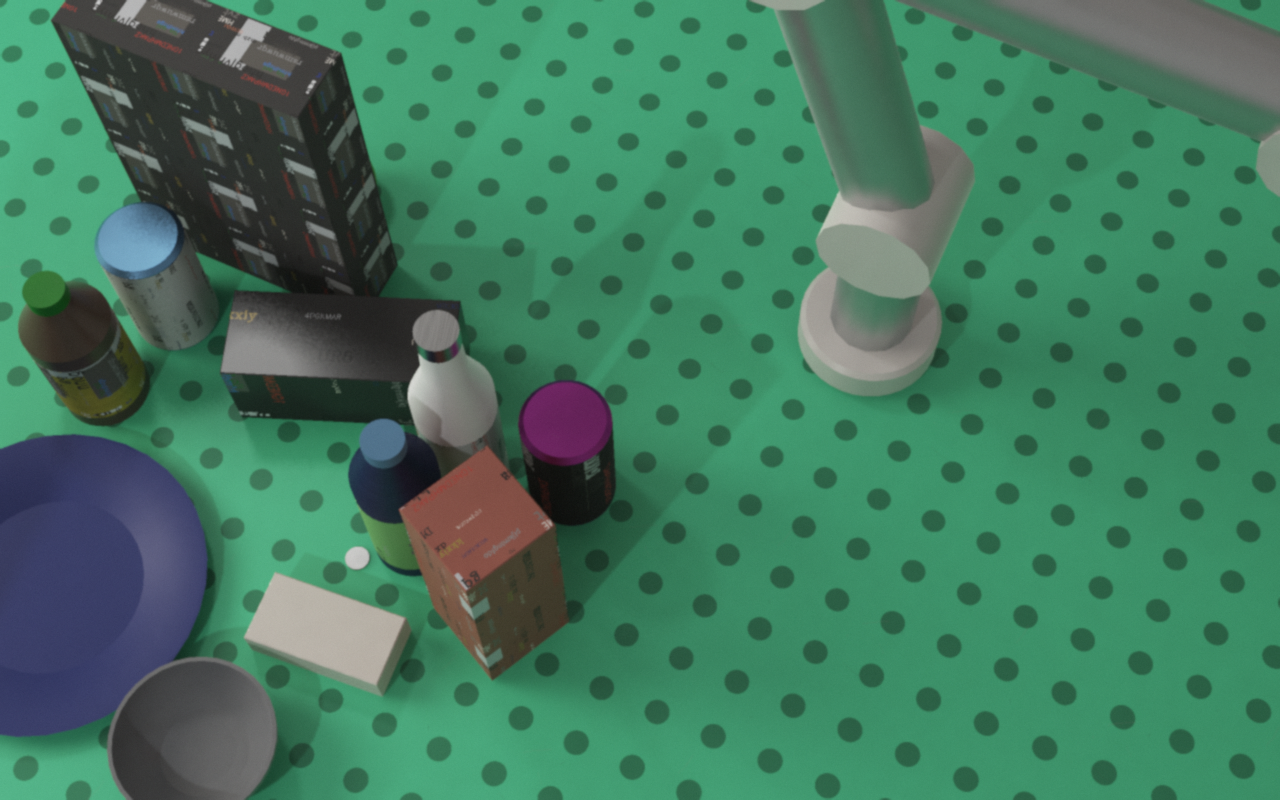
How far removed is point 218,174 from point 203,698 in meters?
0.377

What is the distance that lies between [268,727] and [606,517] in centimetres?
28.9

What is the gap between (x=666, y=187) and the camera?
1.442 m

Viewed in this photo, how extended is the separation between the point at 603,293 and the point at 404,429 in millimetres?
194

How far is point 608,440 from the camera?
3.993 feet

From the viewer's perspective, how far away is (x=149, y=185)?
1.342 metres

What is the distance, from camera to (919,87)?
4.867 ft

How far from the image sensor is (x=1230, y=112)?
104.0cm

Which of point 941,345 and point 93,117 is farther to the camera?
point 93,117

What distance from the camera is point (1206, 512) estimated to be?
131.4cm

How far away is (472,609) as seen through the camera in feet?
3.674

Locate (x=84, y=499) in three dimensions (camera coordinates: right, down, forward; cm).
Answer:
(-42.0, 7.5, 132.1)

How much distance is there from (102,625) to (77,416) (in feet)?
0.563

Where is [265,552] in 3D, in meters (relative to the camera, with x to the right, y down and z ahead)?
(-0.280, 0.114, 1.307)

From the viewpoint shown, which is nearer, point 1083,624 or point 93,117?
point 1083,624

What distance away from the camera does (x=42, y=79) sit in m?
1.495

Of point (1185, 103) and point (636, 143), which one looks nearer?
point (1185, 103)

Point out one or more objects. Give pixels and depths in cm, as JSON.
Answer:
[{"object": "can", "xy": [157, 275], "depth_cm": 127.7}, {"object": "bottle", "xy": [452, 395], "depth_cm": 117.2}]
